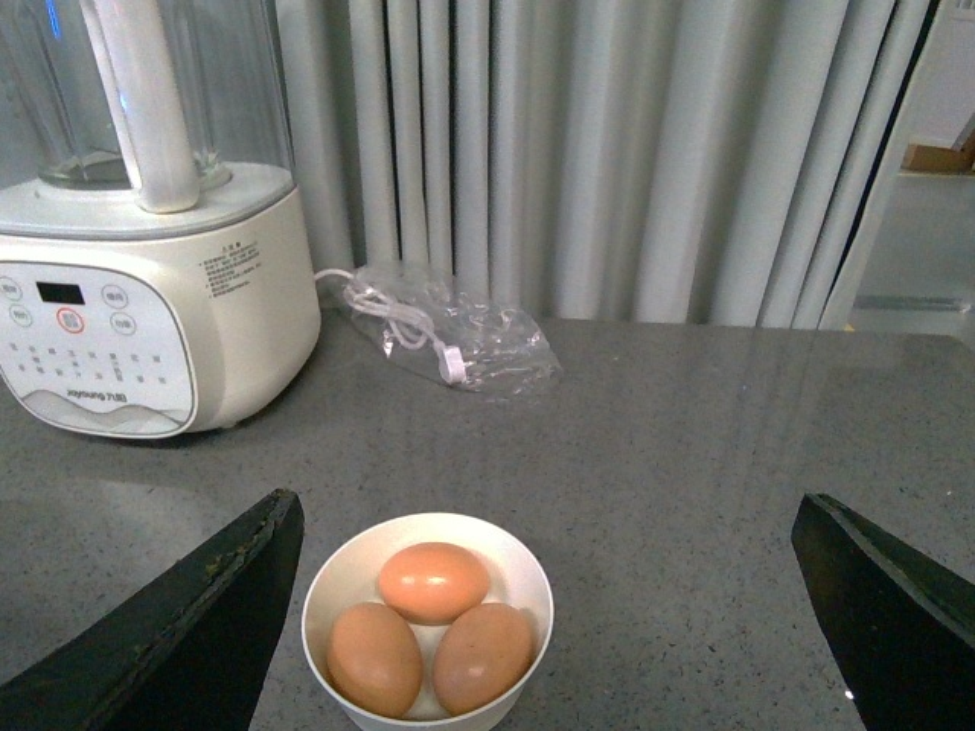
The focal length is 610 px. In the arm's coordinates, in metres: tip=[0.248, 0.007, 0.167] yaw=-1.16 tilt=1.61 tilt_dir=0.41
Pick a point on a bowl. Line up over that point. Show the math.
Bowl: pixel (343, 582)
Spot straight below the gripper: below the picture
Offset right in the picture: about -0.085 m
Offset up in the picture: about 0.144 m
Picture right, in the arm's axes = (cos(yaw), sin(yaw)) = (cos(-1.16), sin(-1.16)) = (0.399, -0.917)
Picture up, in the arm's axes = (-sin(yaw), cos(yaw)) = (0.917, 0.399)
Move = offset right * picture right + offset up * picture up = -0.085 * (0.399, -0.917) + 0.144 * (0.917, 0.399) = (0.098, 0.135) m
New position = tip + move = (0.248, 0.007) + (0.098, 0.135) = (0.346, 0.142) m
Distance to move = sqrt(0.098^2 + 0.135^2) = 0.167 m
Lined up before moving (within 0.02 m)? 0.167 >= 0.02, so no
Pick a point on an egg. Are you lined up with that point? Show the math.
Egg: pixel (434, 579)
Spot straight below the gripper: below the picture
Offset right in the picture: about -0.039 m
Offset up in the picture: about 0.143 m
Picture right, in the arm's axes = (cos(yaw), sin(yaw)) = (cos(-1.16), sin(-1.16)) = (0.399, -0.917)
Picture up, in the arm's axes = (-sin(yaw), cos(yaw)) = (0.917, 0.399)
Move = offset right * picture right + offset up * picture up = -0.039 * (0.399, -0.917) + 0.143 * (0.917, 0.399) = (0.116, 0.093) m
New position = tip + move = (0.248, 0.007) + (0.116, 0.093) = (0.364, 0.100) m
Distance to move = sqrt(0.116^2 + 0.093^2) = 0.149 m
Lined up (within 0.02 m)? 0.149 >= 0.02, so no
